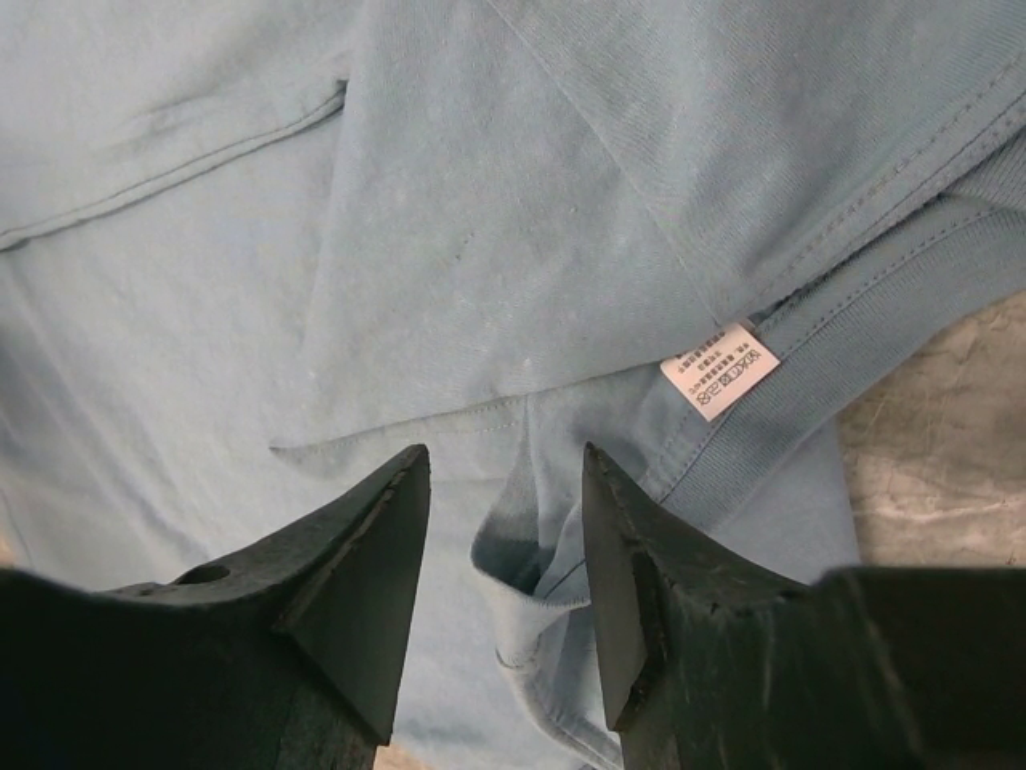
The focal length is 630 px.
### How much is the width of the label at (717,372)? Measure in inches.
Looks like 0.6 in.

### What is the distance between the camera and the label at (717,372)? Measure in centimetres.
The camera is 16.2 cm from the label at (717,372).

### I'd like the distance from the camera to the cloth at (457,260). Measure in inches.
7.3 in.

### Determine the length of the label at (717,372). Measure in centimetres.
It's 2.3 cm long.

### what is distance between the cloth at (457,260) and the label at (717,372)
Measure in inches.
3.2 in or so.

